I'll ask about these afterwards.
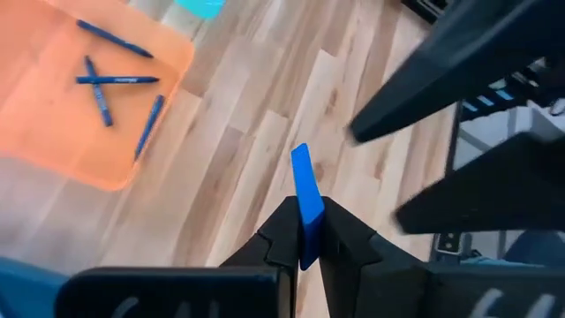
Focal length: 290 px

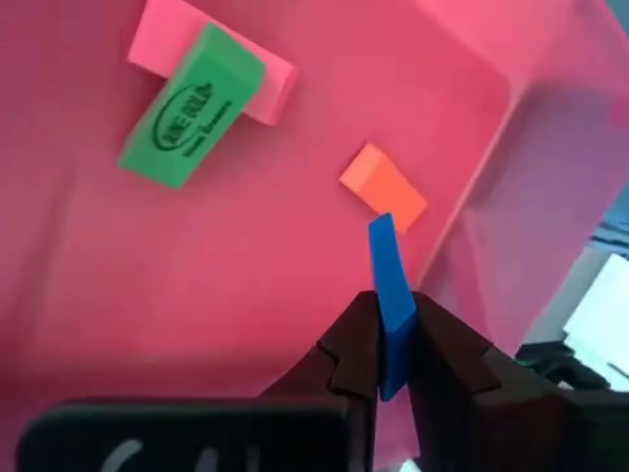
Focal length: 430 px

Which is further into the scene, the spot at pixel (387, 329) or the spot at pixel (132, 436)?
spot at pixel (387, 329)

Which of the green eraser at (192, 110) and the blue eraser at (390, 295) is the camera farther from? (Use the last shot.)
green eraser

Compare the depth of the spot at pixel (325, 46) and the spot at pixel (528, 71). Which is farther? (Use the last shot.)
spot at pixel (528, 71)

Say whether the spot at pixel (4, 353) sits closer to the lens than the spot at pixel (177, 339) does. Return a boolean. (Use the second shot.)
true

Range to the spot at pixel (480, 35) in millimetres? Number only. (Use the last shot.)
181

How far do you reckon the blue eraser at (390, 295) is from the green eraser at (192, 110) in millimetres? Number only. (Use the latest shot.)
81

